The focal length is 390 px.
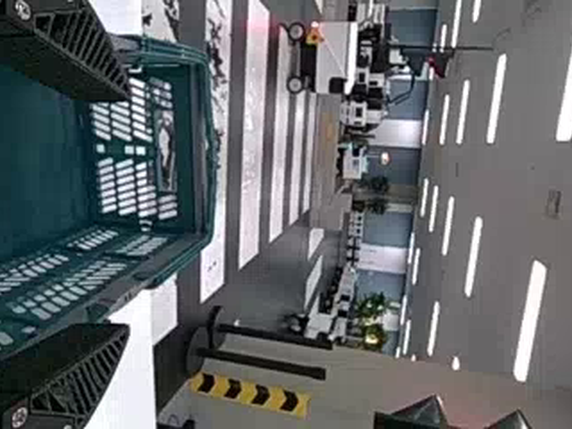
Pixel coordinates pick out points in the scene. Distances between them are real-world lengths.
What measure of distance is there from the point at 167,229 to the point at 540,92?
4.90 meters

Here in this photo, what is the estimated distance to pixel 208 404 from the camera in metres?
2.59

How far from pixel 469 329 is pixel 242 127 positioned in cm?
485.6

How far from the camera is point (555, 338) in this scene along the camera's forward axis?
3342 mm

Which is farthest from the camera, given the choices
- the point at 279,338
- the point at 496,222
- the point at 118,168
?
the point at 496,222

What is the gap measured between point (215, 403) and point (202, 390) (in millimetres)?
128

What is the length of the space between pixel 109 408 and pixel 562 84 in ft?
14.87

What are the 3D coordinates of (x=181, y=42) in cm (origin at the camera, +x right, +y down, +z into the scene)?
(-55.8, -92.1, 203.7)

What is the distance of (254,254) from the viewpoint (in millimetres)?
3735

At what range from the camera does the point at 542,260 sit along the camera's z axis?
374.8cm

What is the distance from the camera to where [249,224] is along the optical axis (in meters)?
3.48

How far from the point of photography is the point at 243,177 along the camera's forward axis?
3215mm

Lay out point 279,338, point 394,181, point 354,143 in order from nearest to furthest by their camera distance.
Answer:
point 279,338 → point 354,143 → point 394,181

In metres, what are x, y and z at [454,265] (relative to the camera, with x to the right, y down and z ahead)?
(3.146, 0.951, 7.308)

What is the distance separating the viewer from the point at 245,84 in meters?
3.06

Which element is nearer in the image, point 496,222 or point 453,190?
point 496,222

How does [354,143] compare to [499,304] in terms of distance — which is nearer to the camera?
[499,304]

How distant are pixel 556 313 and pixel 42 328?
405.3 cm

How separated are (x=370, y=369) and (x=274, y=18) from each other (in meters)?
3.16

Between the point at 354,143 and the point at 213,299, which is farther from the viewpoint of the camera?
the point at 354,143

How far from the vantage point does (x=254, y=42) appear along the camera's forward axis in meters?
3.15

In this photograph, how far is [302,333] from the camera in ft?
19.48

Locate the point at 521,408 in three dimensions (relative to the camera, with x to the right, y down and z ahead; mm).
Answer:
(1503, 1244, 2507)
